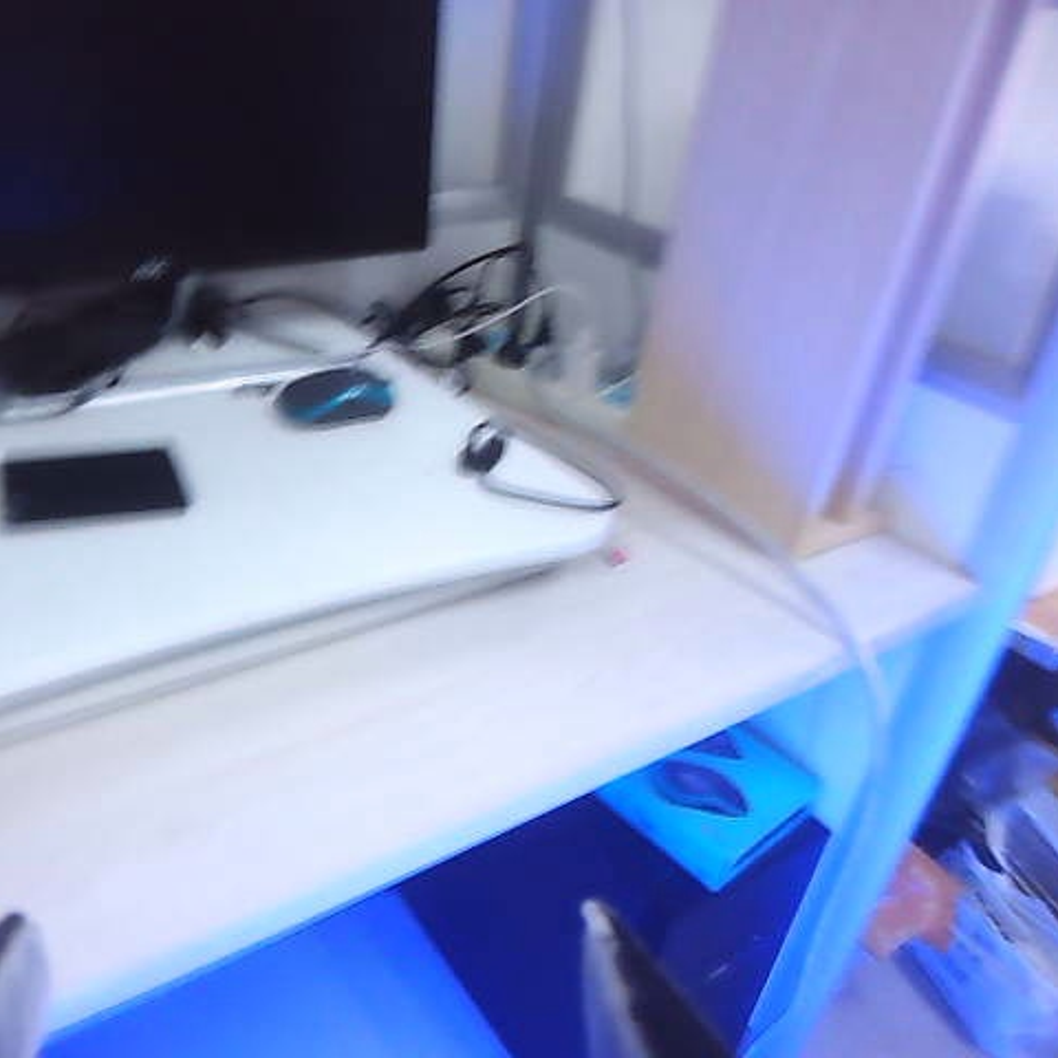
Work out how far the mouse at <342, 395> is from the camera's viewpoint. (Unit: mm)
approximately 795 millimeters
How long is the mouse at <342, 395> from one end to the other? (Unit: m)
approximately 0.095 meters
